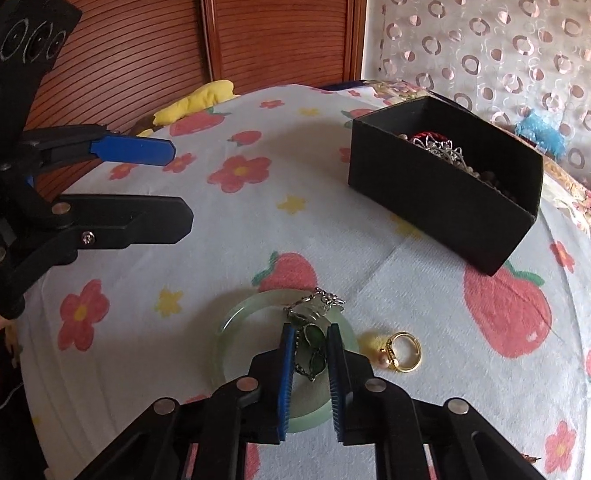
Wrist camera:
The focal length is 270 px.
Question: Less than 3 inches between the lens and the silver pendant at 312,335? Reply YES or NO.
Answer: NO.

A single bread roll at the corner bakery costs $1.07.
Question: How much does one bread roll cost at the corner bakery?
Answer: $1.07

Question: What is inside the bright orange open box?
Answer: The open box is black; it holds jewelry-like items.

Question: What's the camera's distance to the black box at 443,208? Roughly is fine. Spell it out.
Answer: Six inches.

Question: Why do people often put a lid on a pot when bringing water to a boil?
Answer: The lid traps heat, so the water boils faster.

Question: Say which is nearer to the lens: the surface at 243,137 or the spot at 312,243.
Answer: The spot at 312,243.

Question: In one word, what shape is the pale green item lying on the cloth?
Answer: Ring

Question: Measure the straight-line distance from the surface at 357,405 to the spot at 312,243. Roughly is fine. Spell it out.
Answer: Four inches.

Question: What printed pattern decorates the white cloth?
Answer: Strawberries and flowers

